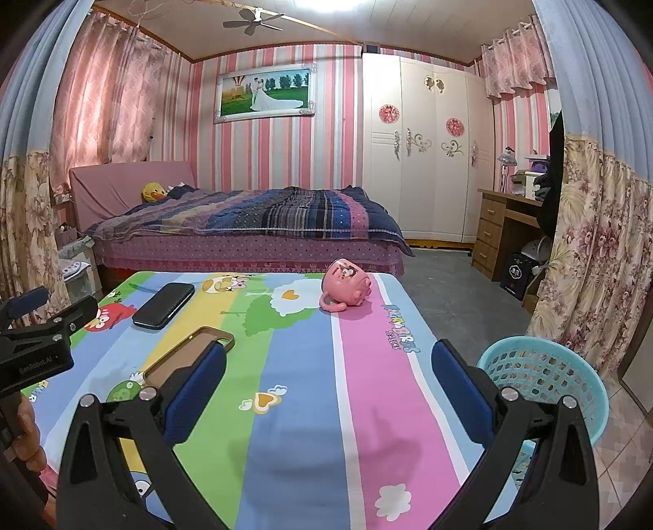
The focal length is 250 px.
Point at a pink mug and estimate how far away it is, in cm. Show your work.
Position in the image: (345, 282)
Edges: (331, 312), (357, 266)
Span in pixels = √((357 − 331)² + (312 − 266)²) = 53 px
Physical span ≈ 9.5 cm
Distance from the camera = focal length × physical span ÷ span in pixels = 250 × 9.5 ÷ 53 = 44.8 cm
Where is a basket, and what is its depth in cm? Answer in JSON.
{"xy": [522, 372], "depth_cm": 32.4}
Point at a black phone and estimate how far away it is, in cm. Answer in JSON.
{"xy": [157, 312], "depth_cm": 39.2}
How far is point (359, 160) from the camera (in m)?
2.900
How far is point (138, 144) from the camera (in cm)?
182.8
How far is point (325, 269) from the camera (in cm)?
124.6
